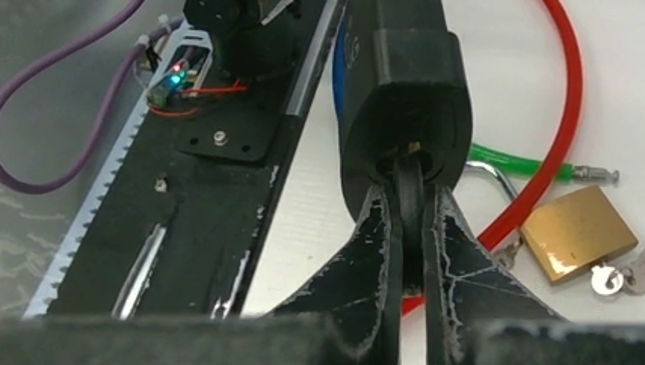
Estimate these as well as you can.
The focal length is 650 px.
Operator: In this image, which is closer: the point at (23, 70) or the point at (506, 287)?
Robot: The point at (506, 287)
Operator: In this image, which is closer: the point at (293, 39) or the point at (268, 237)?
Robot: The point at (268, 237)
Operator: For this image, is the point at (27, 121) less than 100 centimetres away from the camera? True or false?
Robot: True
Operator: How far back from the lens is the point at (163, 136)?
Robot: 51.2 centimetres
Operator: Camera-to-point at (145, 190) range?
Robot: 48.9 centimetres
Operator: Could you tell me how far apart the point at (23, 70) and the point at (506, 287) really are?
Robot: 56.4 centimetres
Operator: What's the straight distance from the point at (293, 39) over to the point at (163, 136)?
Robot: 12.6 centimetres
